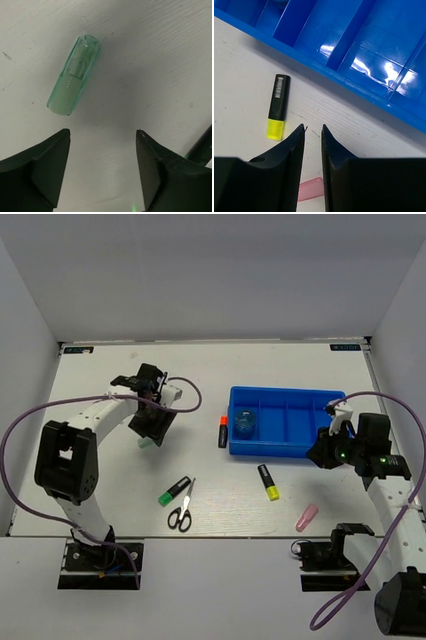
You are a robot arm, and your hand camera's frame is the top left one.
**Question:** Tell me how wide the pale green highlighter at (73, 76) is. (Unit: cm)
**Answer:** 2.3 centimetres wide.

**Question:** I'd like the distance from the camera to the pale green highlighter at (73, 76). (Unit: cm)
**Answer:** Roughly 16.5 centimetres from the viewpoint.

